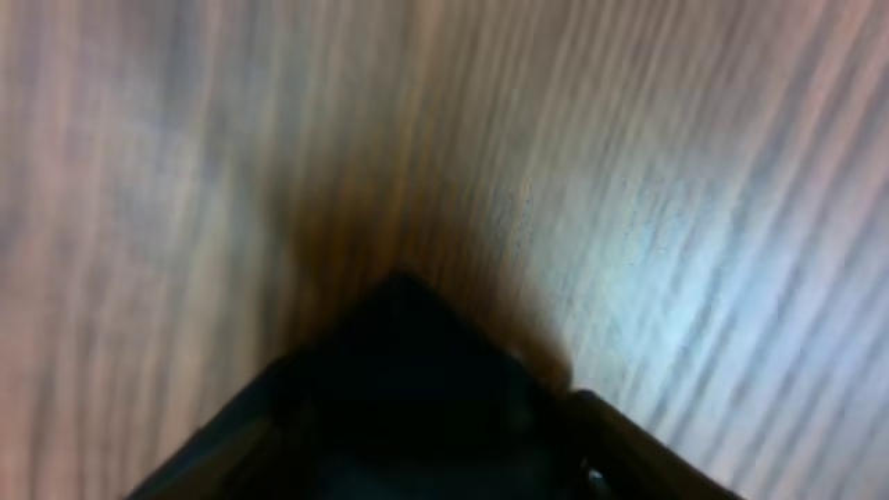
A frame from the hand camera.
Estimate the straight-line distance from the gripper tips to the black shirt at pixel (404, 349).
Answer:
0.7 in
